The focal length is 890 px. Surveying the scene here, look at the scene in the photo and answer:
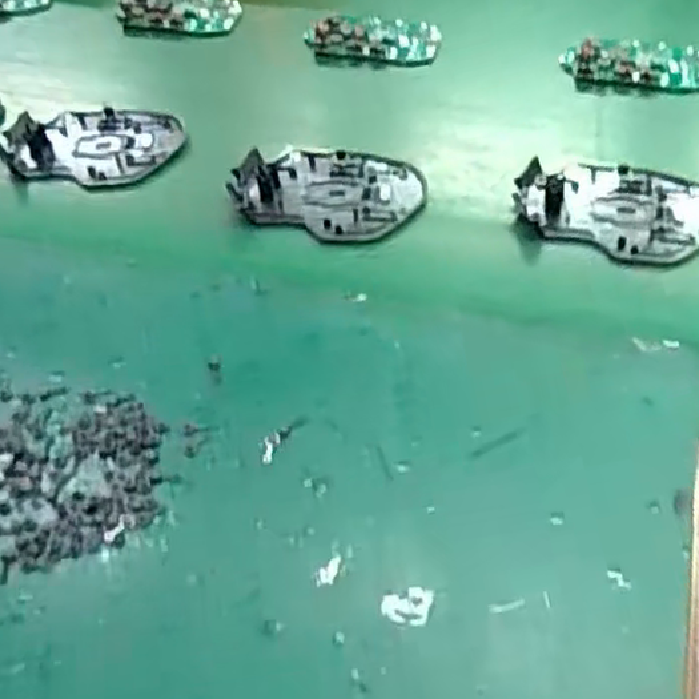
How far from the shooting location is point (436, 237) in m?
0.524

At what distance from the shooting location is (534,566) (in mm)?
402

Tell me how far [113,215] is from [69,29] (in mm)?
228

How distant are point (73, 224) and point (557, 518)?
0.346 meters

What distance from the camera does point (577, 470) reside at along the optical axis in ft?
1.389

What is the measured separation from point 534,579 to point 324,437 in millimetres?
119

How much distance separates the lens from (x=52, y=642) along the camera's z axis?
1.331 ft

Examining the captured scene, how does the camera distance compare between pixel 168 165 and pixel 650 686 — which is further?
pixel 168 165

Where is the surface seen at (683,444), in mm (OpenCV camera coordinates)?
(158, 44, 419)

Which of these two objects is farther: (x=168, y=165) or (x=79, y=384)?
(x=168, y=165)

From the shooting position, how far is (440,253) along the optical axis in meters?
0.516

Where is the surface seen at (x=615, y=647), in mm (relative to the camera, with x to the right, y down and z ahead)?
(111, 122, 376)

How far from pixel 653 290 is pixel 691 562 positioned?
15.4 centimetres

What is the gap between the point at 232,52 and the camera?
66.2 centimetres

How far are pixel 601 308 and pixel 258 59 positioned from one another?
1.078 ft

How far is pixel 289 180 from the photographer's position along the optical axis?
574 mm

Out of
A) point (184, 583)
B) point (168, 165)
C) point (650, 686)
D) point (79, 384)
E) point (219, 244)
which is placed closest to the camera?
point (650, 686)

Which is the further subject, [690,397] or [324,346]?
[324,346]

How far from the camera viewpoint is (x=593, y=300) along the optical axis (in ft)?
1.571

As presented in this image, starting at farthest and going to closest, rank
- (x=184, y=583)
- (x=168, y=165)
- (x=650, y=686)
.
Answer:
(x=168, y=165) → (x=184, y=583) → (x=650, y=686)

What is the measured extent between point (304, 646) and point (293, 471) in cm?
8.1

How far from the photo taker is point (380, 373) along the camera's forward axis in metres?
0.468

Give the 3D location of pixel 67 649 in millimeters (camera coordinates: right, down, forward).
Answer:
(-120, 126, 404)
